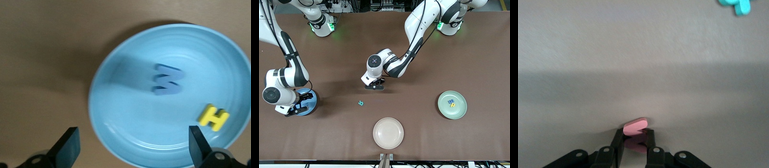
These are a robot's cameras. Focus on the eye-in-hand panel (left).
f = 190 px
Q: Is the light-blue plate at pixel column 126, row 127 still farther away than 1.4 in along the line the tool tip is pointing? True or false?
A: true
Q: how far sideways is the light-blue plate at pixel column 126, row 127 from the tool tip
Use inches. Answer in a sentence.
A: It comes to 0.6 in to the left.
